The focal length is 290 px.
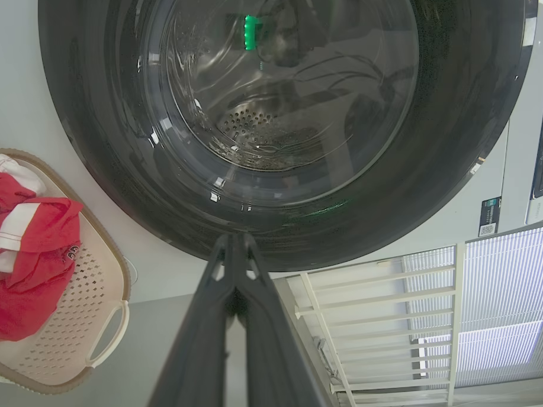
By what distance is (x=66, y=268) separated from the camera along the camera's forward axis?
37.0 centimetres

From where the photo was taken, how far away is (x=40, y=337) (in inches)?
15.61

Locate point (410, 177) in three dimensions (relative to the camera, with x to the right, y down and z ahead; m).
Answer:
(0.160, -0.031, 0.354)

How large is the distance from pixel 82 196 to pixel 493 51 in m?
0.53

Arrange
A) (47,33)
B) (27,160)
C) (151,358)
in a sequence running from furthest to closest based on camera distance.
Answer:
(151,358) → (27,160) → (47,33)

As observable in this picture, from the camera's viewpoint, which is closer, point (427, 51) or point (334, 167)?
point (427, 51)

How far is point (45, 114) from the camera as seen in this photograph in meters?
0.34

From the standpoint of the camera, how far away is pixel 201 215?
0.40m

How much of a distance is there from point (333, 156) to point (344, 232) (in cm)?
10.1

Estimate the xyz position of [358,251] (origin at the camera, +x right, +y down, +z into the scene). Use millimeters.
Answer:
(114, 64, 404)

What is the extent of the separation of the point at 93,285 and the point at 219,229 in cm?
25.7

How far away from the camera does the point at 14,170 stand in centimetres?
30.7

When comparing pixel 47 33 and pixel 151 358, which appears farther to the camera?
pixel 151 358

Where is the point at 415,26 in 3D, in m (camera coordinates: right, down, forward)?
(0.139, -0.171, 0.285)

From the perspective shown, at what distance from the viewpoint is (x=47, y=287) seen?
37.0cm

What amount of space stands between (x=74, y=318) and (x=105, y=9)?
17.41 inches

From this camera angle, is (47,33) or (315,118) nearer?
(47,33)

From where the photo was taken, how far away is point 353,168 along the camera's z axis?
37.8 centimetres

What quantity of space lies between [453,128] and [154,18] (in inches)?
13.34

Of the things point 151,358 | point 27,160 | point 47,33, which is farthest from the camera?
point 151,358

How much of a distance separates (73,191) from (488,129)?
0.53m

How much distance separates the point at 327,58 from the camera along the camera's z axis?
1.097 ft

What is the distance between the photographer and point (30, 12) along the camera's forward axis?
0.27 metres
